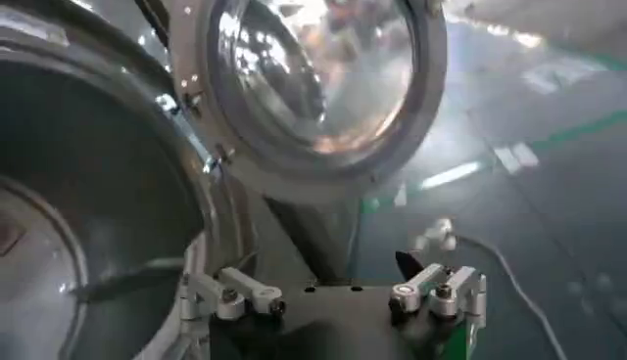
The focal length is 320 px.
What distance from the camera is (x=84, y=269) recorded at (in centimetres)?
93.5

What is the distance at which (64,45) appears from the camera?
44.1cm

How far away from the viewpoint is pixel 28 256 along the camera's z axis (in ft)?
2.88

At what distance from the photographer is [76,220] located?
917mm

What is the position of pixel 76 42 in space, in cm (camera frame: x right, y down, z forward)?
(-33.8, -20.2, 45.6)

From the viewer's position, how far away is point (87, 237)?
36.49 inches

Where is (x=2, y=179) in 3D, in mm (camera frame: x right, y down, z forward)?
(-811, -12, 837)

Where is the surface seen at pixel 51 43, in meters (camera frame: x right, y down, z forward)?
(-0.349, -0.187, 0.426)

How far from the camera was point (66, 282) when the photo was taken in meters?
0.91

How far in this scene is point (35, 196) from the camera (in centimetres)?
89.1

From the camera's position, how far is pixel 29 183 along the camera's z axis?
0.87 meters

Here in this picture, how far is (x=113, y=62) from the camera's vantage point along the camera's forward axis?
0.49m
